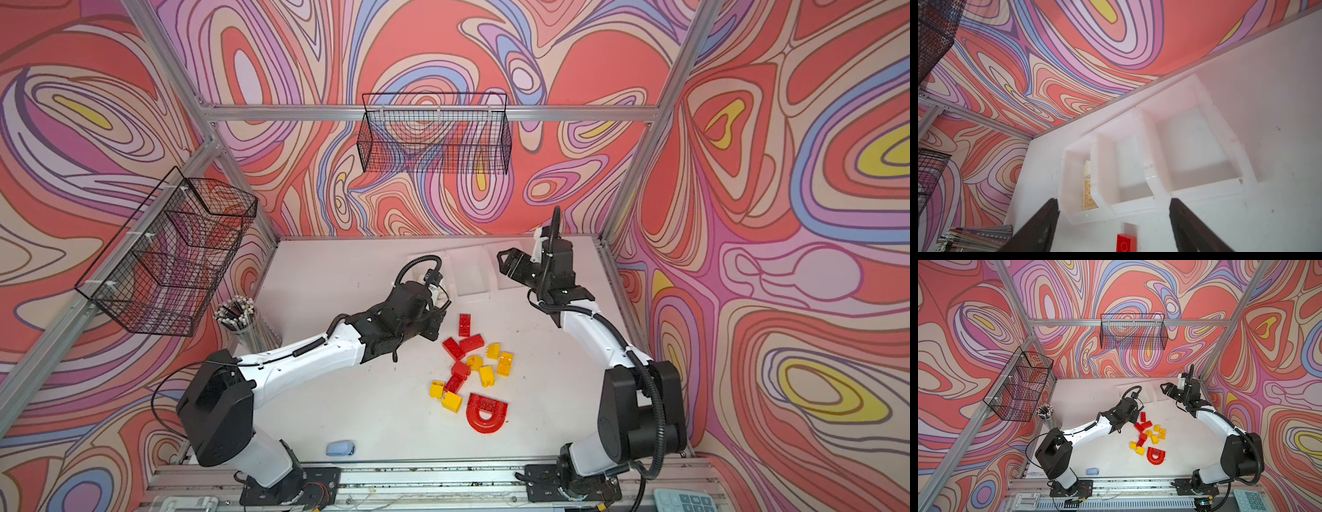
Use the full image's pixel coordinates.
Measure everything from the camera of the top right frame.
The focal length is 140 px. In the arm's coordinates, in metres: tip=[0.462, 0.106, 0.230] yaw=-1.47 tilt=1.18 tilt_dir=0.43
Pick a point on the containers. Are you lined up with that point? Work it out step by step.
Containers: pixel (1147, 139)
Where the gripper would land if lowered vertically: (1188, 218)
Gap right in the image: about -0.017 m
Gap up in the image: about 0.110 m
Image right, in the arm's axes = (cos(yaw), sin(yaw)) = (cos(-1.47), sin(-1.47)) = (0.101, -0.995)
Image up, in the arm's axes = (-sin(yaw), cos(yaw)) = (0.995, 0.101)
Move = gap right * image right + gap up * image up = -0.017 * (0.101, -0.995) + 0.110 * (0.995, 0.101) = (0.108, 0.028) m
Goal = tip + move = (0.462, 0.106) + (0.108, 0.028) = (0.570, 0.134) m
Distance to move = sqrt(0.108^2 + 0.028^2) = 0.112 m
Lined up (within 0.02 m)? 0.112 >= 0.02, so no
